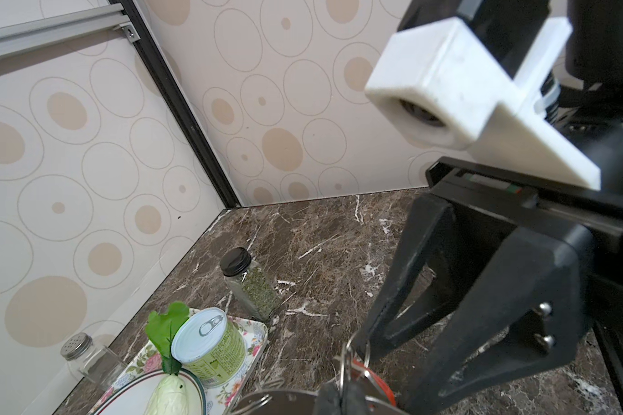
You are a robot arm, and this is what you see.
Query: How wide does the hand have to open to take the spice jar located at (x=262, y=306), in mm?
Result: around 51 millimeters
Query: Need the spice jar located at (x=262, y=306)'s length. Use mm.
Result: around 113 millimeters
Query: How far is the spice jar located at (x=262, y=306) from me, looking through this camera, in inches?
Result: around 17.9 inches
